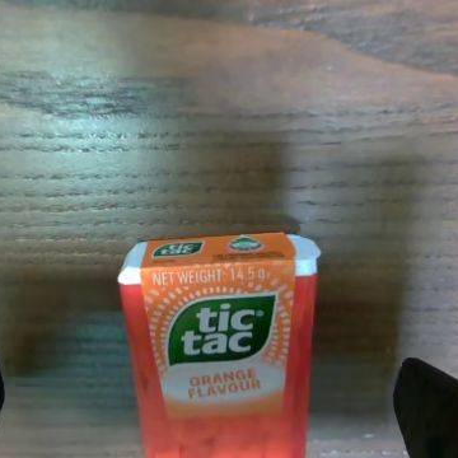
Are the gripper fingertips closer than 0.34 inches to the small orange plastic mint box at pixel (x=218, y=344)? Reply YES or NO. NO
